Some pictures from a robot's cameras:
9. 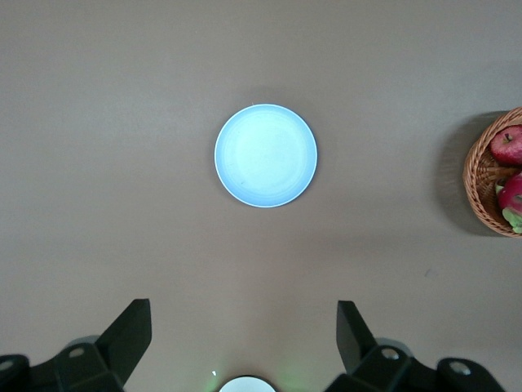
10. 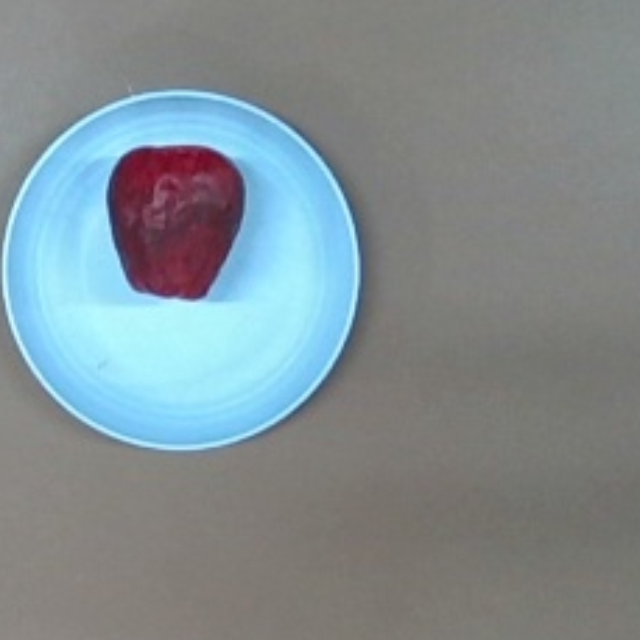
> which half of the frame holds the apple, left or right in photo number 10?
left
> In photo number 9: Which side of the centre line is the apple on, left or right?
right
